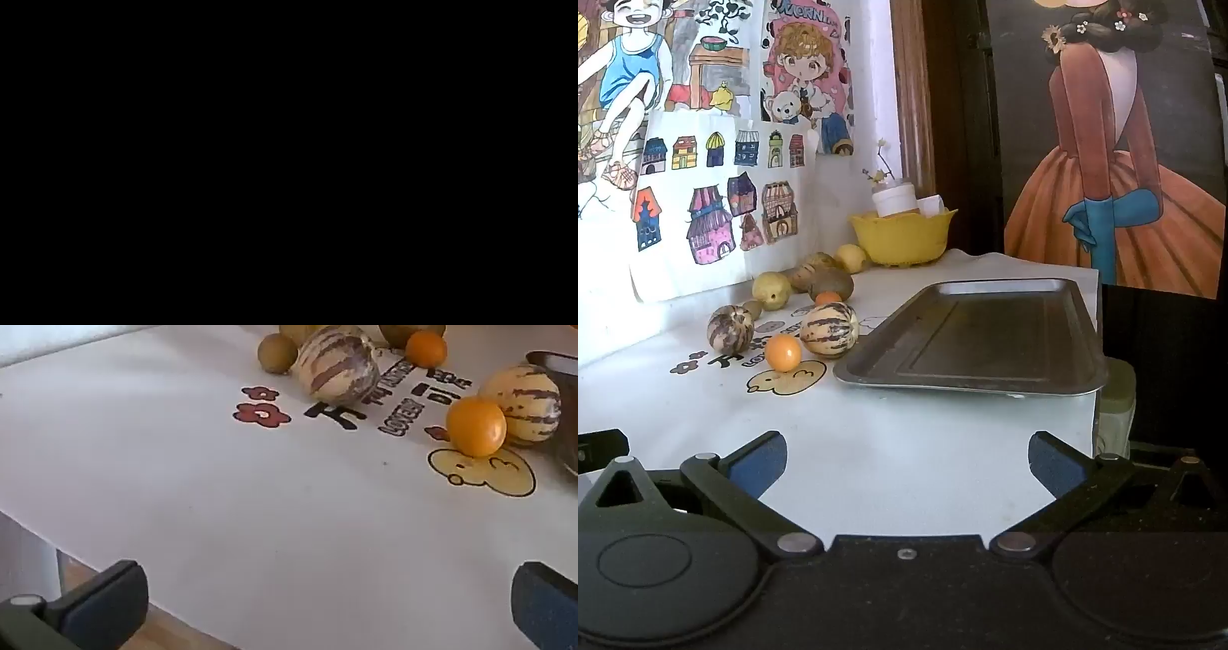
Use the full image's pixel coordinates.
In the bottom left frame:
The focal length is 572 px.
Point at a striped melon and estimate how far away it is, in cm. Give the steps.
Position in the image: (524, 395)
Endpoints: (504, 369), (547, 440)
Size in the image = √((547 − 504)² + (440 − 369)²) = 83 px
True size ≈ 4.9 cm
Distance from the camera = focal length × true size / size in the image = 572 × 4.9 / 83 = 33.8 cm
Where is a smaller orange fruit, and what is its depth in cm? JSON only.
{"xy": [427, 349], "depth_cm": 44.5}
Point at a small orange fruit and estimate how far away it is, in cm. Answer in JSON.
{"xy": [476, 426], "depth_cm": 30.3}
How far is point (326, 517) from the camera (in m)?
0.234
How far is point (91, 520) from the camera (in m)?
0.198
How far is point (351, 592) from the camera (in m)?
0.194
